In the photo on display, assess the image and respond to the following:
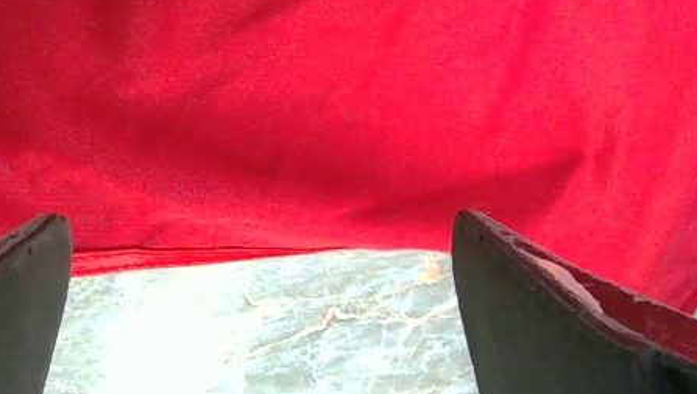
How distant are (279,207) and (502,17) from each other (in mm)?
97

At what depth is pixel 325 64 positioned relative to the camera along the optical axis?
0.657 ft

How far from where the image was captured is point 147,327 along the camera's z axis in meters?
0.221

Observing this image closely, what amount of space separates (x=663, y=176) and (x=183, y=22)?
0.850 feet

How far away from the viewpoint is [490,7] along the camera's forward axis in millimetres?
222

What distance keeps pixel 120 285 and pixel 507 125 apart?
151mm

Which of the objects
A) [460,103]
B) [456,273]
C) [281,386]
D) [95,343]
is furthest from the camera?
[281,386]

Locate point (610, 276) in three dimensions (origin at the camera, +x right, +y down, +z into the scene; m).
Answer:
(0.134, 0.040, 0.370)

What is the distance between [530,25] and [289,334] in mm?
143

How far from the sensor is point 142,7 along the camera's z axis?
0.160m

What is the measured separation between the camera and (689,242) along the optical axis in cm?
39.5

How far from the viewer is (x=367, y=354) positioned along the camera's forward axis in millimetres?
295

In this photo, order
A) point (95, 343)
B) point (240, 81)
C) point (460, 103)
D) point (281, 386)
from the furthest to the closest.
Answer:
point (281, 386), point (460, 103), point (95, 343), point (240, 81)

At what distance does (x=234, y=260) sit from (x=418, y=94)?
83 mm

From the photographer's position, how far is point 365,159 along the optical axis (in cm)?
23.1

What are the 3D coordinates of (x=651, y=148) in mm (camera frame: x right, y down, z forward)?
(135, -23, 321)

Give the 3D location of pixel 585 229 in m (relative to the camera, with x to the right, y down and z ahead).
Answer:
(0.108, 0.014, 0.329)

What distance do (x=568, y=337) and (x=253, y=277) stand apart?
0.494ft

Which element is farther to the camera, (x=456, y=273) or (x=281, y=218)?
(x=281, y=218)

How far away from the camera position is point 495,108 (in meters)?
0.251

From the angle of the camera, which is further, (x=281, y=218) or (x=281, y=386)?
(x=281, y=386)

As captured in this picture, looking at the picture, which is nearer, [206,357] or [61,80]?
[61,80]

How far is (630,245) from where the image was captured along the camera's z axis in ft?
1.184
